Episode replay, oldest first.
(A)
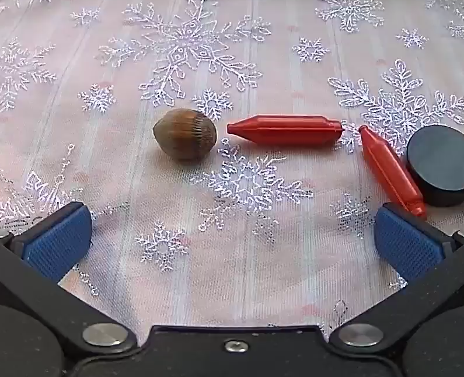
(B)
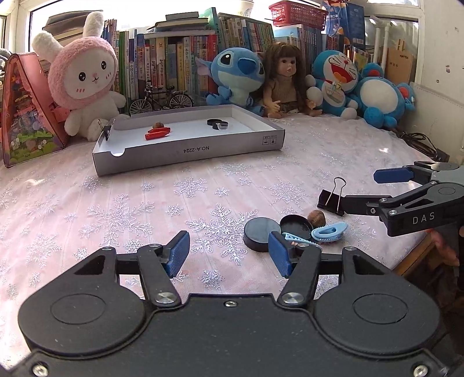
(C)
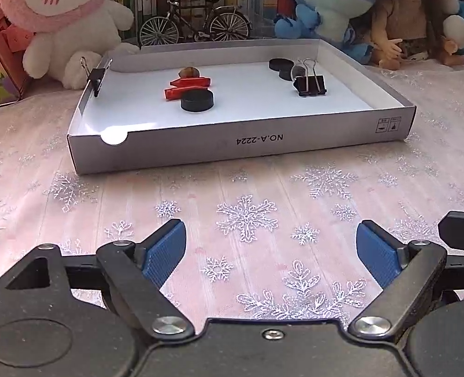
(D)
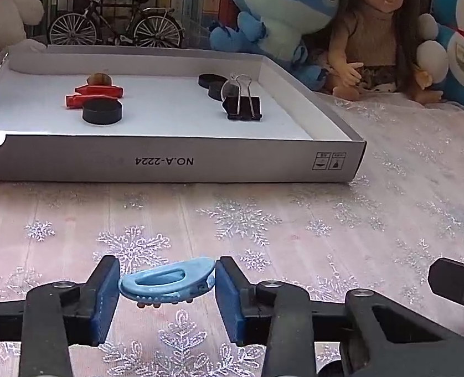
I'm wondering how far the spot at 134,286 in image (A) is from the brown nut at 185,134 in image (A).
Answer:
The distance is about 0.059 meters.
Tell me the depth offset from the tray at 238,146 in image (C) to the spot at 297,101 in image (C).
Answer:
Approximately 0.093 meters.
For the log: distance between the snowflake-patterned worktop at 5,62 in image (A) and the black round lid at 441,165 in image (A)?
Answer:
0.211 meters
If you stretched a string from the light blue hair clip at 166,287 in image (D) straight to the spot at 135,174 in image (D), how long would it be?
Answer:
Looks like 0.136 meters.
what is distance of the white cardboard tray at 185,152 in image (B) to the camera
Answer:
The camera is 0.299 meters from the white cardboard tray at 185,152 in image (B).
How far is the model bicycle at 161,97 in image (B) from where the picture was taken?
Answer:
Depth: 0.552 meters.
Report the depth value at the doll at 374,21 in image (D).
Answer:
I'd estimate 0.508 meters.
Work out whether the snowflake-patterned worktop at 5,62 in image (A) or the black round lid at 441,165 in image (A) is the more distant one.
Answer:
That would be the snowflake-patterned worktop.
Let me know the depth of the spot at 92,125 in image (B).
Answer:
It's about 0.385 meters away.
